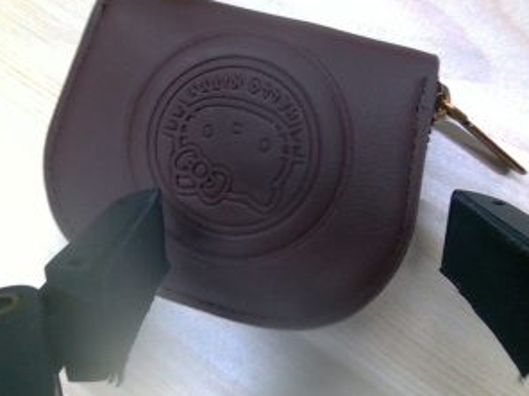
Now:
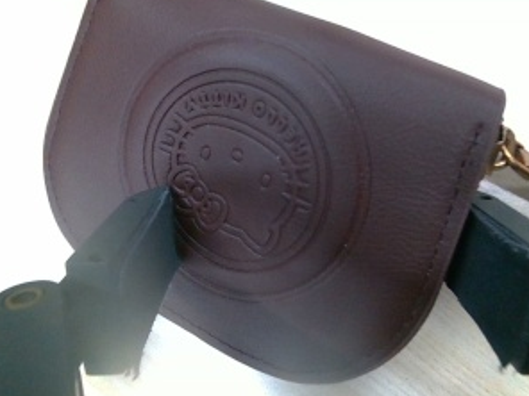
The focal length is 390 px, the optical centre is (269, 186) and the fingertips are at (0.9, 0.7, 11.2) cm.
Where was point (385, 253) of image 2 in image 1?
[369, 193]
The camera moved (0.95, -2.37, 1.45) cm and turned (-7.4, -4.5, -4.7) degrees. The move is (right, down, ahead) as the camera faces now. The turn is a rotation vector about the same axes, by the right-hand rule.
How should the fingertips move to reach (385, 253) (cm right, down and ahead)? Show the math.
Match in image 1: (369, 193)
Lens distortion: small
Corrected for the turn = (369, 193) rotated by (7.4, 4.5, 4.7) degrees = (404, 152)
Shift in y = 152 − 253 = -101 px
Pixels from centre = 152 − 186 = -34 px
Depth = (focal length × move down − pixels from centre × move ahead) ÷ shift = (390 × (-2.37) − (-34) × 1.45) ÷ (-101) = (-924.3 − (-49.3)) ÷ (-101) = -875 ÷ (-101) = 8.7 cm
Right of the camera = (x − centre x) × depth ÷ focal length = (385 − 269) × 8.7 ÷ 390 = 2.6 cm
Down from the camera = (y − centre y) × depth ÷ focal length = (253 − 186) × 8.7 ÷ 390 = 1.5 cm
From the fingertips = (right, down, depth) − fingertips = (2.6, 1.5, 8.7) − (0.9, 0.7, 11.2) = (1.7, 0.8, -2.5) cm
If I closed now, would that point be between the fingertips? maybe
